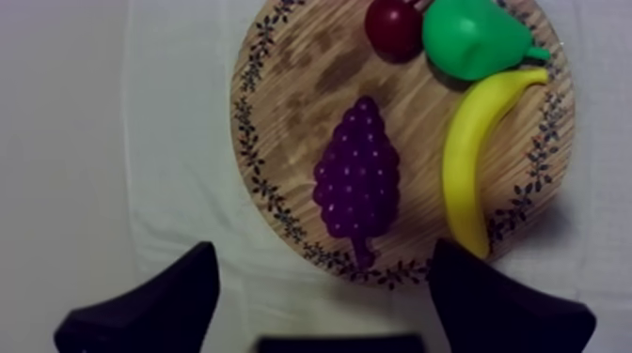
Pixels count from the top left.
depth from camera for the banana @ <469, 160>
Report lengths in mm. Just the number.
254

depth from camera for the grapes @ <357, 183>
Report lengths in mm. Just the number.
283

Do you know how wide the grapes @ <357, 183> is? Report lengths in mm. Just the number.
68

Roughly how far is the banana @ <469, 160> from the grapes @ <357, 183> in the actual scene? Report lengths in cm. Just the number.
8.9

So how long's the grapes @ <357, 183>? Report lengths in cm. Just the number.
13.6

